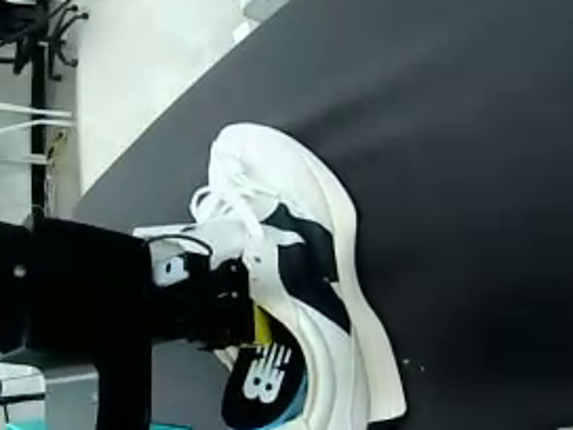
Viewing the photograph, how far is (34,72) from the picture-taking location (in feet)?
11.03

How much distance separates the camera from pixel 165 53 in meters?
2.07

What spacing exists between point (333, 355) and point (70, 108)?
10.704 ft

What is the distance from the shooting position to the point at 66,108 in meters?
3.05

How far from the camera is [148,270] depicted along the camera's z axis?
7.96 inches

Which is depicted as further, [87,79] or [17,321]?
[87,79]

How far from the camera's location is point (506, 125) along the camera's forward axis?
0.27 metres

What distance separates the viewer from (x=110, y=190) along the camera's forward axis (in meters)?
0.68

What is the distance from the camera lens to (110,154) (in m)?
2.42

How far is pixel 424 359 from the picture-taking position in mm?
300

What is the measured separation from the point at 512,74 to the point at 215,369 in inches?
15.88

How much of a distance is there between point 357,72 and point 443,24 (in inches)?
3.49

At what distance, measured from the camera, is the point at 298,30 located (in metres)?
0.41

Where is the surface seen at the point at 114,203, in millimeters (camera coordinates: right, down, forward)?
(-269, -23, 667)

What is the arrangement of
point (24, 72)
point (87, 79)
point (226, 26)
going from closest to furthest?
point (226, 26) < point (87, 79) < point (24, 72)

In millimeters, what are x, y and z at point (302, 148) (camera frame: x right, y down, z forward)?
(14, -54, 361)

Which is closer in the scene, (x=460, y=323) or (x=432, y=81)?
(x=460, y=323)

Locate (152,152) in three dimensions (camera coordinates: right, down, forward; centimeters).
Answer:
(-17.9, -8.8, 58.7)

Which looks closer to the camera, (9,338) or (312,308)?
(9,338)

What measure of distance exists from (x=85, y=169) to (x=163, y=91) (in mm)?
974

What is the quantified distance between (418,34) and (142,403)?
1.054 feet

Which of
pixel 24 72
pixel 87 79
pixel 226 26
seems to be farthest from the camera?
pixel 24 72

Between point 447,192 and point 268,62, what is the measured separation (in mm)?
231
